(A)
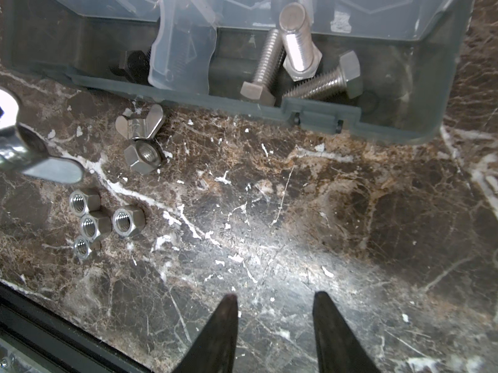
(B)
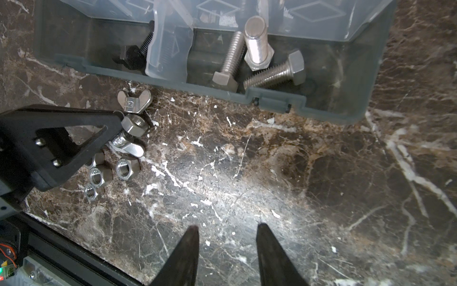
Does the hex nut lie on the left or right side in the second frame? left
